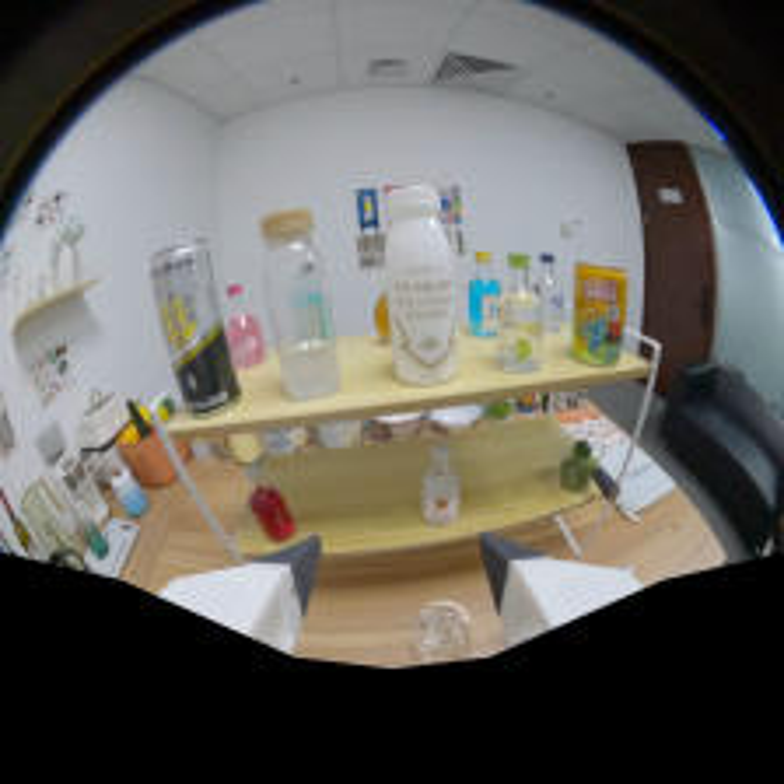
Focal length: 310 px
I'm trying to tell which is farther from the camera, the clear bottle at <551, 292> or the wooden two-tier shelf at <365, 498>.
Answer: the wooden two-tier shelf
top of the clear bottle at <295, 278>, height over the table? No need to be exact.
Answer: 467 mm
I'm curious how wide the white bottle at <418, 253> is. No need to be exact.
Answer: 45 mm
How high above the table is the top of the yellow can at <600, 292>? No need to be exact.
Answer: 417 mm
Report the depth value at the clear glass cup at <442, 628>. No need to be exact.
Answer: 297 mm
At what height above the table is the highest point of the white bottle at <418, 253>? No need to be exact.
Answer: 472 mm
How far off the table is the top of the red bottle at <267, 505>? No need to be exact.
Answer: 228 mm
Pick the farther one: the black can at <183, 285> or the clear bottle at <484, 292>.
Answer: the clear bottle
